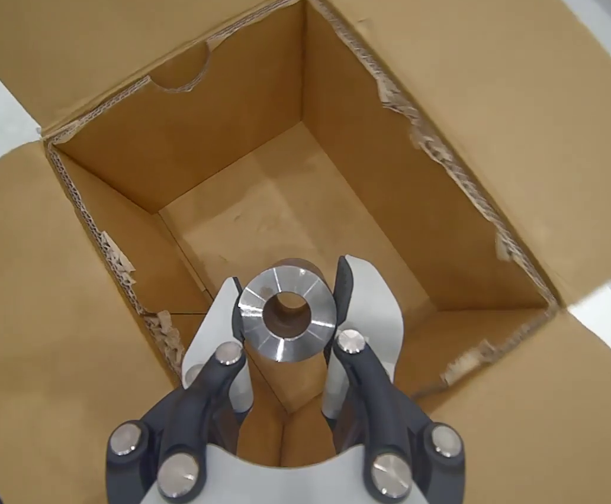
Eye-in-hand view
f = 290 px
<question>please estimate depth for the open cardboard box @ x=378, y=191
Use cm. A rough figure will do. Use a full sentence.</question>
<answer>The open cardboard box @ x=378, y=191 lies at roughly 31 centimeters from the camera.</answer>
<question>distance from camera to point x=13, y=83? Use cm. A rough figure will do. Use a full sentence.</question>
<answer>The distance from the camera to point x=13, y=83 is 19 centimeters.</answer>
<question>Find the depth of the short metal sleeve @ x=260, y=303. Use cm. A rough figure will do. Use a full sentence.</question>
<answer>The short metal sleeve @ x=260, y=303 appears at a camera distance of 12 centimeters.</answer>
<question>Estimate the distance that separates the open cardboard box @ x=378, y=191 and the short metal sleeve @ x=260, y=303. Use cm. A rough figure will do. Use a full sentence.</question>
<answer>Measured in 3D, the distance from the open cardboard box @ x=378, y=191 to the short metal sleeve @ x=260, y=303 is 24 centimeters.</answer>
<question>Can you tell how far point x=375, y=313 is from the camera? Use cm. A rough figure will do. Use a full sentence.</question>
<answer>The distance from the camera to point x=375, y=313 comes out to 10 centimeters.</answer>
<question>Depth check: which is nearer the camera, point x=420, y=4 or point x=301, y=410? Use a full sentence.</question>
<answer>Between point x=420, y=4 and point x=301, y=410, the lens is nearest to point x=420, y=4.</answer>
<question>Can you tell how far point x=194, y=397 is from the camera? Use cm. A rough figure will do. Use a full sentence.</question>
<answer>From the look of it, point x=194, y=397 is 8 centimeters from the camera.</answer>
